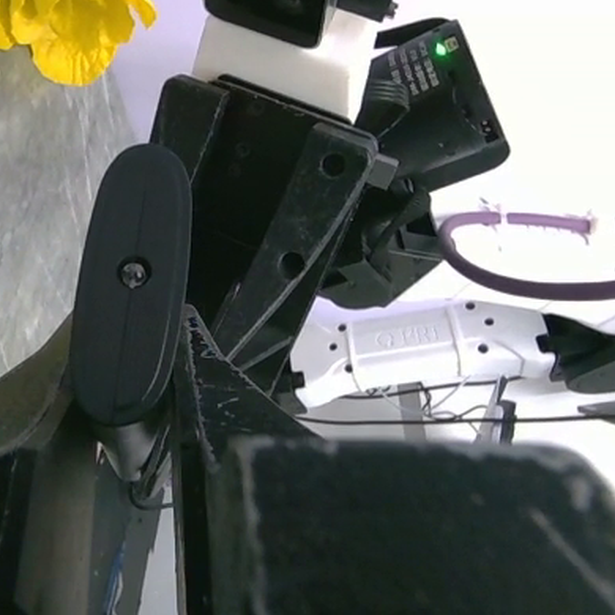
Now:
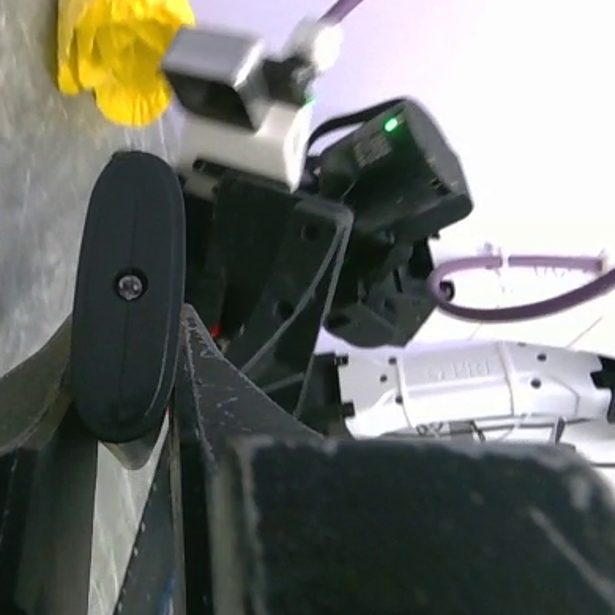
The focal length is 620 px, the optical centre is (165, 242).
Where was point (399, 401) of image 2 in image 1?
[349, 369]
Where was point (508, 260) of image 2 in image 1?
moved
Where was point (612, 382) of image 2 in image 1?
[558, 346]
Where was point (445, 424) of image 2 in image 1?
[393, 386]
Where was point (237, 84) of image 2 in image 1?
moved
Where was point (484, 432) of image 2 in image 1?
[430, 391]
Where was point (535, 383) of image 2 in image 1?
[482, 349]
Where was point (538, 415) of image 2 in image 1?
[483, 375]
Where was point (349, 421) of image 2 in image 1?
[299, 391]
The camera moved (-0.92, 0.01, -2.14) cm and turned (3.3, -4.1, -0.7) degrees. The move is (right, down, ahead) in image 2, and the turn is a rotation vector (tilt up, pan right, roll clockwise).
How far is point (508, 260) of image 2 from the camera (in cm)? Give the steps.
In image 1: it moved, so can't triangulate
Depth ≈ 39.7 cm
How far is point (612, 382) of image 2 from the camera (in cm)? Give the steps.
In image 1: (558, 346)
Lens distortion: too large to triangulate
Depth ≈ 45.5 cm
